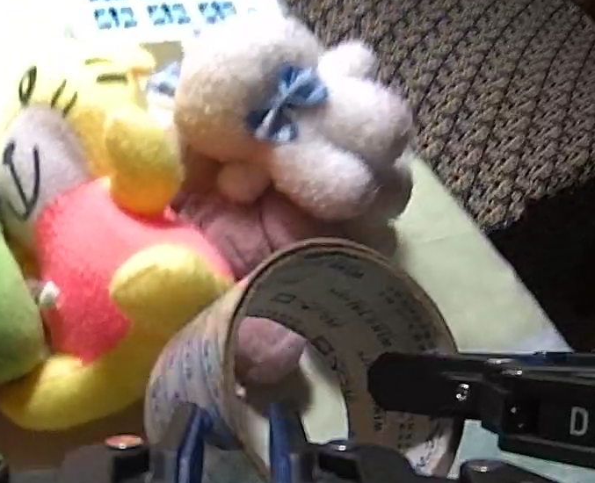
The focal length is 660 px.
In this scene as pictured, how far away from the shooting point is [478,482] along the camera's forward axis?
0.089 metres

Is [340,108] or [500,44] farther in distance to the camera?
[500,44]

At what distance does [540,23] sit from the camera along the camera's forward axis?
110.5 cm

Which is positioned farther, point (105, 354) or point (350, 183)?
point (350, 183)

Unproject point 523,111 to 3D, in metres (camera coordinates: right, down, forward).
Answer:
(0.327, -0.188, 0.891)

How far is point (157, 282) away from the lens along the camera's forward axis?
25.3 cm

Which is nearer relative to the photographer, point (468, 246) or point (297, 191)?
point (297, 191)

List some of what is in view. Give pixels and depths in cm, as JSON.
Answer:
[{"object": "blue bow", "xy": [288, 102], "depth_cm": 31.6}, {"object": "patterned seat", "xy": [498, 86], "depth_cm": 91.1}, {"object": "power strip", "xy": [163, 10], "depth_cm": 48.4}]

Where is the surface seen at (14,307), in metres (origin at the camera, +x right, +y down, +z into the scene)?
(-0.122, 0.028, 0.262)

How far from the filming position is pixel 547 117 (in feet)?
2.950

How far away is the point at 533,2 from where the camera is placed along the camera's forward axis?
115.9 cm

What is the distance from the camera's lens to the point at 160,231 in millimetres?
280

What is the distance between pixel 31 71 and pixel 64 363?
0.138 meters

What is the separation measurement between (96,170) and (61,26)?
0.223 meters

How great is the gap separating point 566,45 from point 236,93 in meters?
0.964

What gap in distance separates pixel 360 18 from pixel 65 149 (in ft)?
2.370

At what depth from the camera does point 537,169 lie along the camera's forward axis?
81.6 cm

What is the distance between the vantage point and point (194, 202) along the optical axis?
339mm
